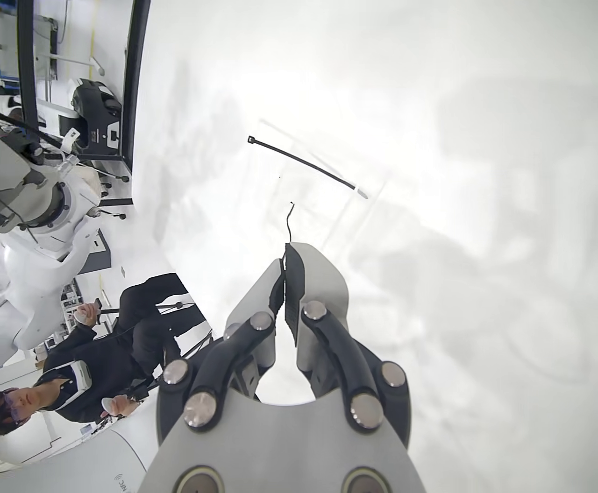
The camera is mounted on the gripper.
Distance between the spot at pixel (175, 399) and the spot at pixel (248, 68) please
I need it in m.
0.253 m

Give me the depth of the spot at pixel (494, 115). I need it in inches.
4.4 in

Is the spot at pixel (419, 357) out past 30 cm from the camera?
nope

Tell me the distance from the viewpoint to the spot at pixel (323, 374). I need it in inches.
3.0 in

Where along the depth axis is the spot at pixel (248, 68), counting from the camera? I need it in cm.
20.8 cm

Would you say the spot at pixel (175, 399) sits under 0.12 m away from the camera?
yep

